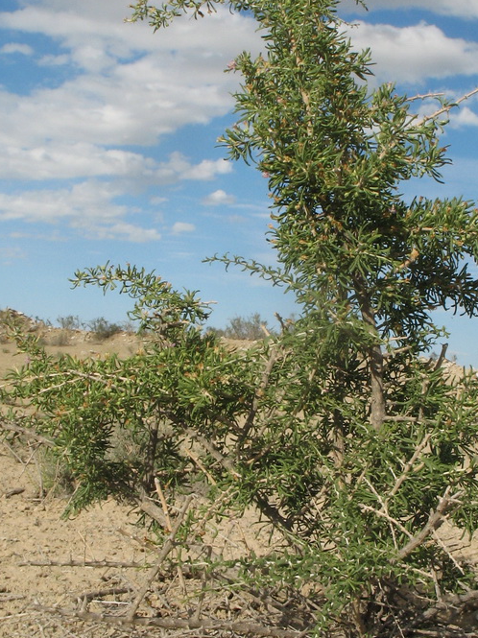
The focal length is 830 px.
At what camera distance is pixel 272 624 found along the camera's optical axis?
4.64 metres

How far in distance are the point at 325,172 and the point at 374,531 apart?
1654 mm

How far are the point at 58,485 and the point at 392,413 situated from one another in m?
5.31

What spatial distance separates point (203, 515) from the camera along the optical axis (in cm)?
385

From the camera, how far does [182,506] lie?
4315mm

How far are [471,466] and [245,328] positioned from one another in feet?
53.0

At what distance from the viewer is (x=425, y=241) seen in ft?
12.6

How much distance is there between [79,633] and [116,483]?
111cm

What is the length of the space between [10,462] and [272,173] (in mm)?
7683

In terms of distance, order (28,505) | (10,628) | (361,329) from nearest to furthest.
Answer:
(361,329) < (10,628) < (28,505)

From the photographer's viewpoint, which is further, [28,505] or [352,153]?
[28,505]

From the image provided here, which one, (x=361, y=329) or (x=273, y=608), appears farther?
(x=273, y=608)

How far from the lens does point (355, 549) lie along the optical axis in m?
3.54

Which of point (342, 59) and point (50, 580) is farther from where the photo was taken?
point (50, 580)

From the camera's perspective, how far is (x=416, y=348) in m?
4.02

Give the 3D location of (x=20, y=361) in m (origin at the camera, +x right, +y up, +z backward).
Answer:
(-5.04, -0.96, -19.87)

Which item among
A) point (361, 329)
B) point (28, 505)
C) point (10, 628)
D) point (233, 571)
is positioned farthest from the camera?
point (28, 505)

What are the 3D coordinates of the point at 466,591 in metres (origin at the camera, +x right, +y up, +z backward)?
(1.20, -1.43, -4.37)

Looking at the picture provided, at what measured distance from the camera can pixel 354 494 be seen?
371 cm

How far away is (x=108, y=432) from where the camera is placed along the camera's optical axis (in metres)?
4.18

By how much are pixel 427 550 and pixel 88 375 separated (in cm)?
178

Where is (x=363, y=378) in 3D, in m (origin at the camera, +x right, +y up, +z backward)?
(0.63, -0.30, -4.22)

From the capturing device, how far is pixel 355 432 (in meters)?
4.15
